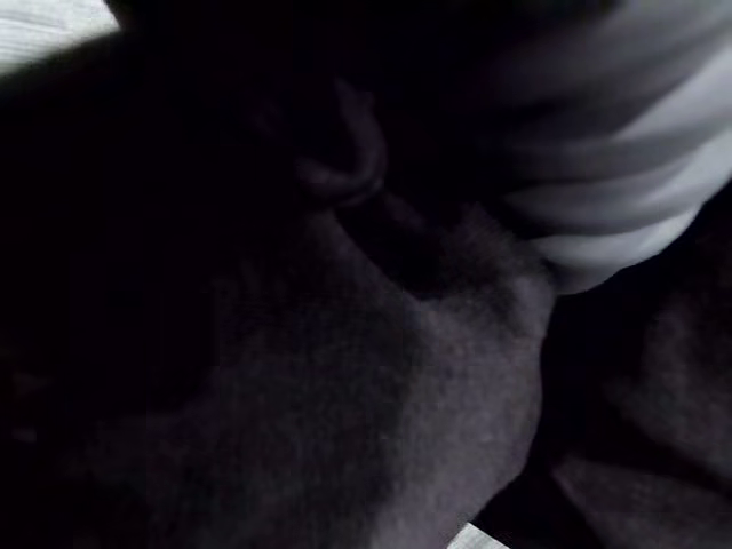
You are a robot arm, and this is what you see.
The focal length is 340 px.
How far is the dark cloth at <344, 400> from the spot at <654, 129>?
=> It's about 9 centimetres.
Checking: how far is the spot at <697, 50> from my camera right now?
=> 7 centimetres from the camera.
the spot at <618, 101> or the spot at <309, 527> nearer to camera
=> It looks like the spot at <309, 527> is nearer.
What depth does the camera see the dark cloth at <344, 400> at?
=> 6 centimetres.
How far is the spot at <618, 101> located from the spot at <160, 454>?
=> Roughly 12 centimetres in a straight line.
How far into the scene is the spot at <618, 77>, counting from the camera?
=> 7 centimetres from the camera.
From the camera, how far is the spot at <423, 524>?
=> Around 7 centimetres.
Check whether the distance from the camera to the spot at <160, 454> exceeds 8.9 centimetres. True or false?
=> False.
